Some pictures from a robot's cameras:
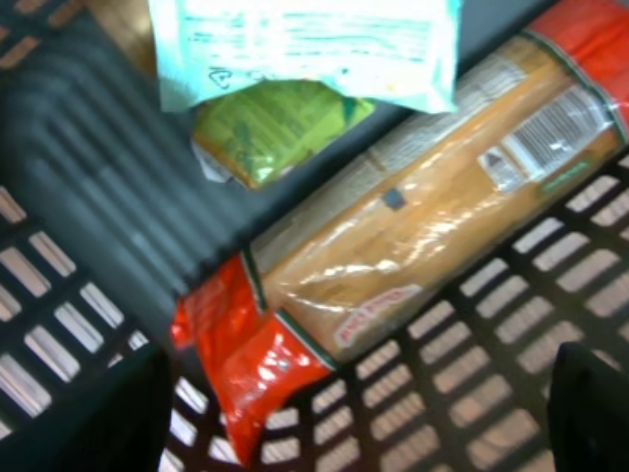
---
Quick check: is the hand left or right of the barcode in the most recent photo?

left

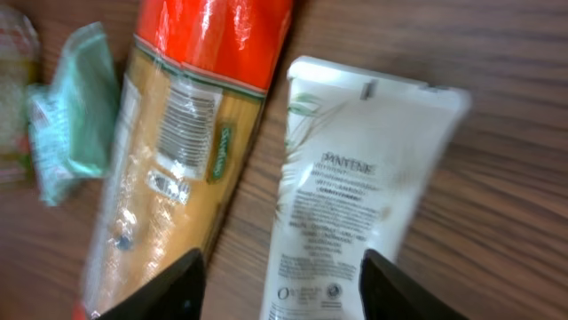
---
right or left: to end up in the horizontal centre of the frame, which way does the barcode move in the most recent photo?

right

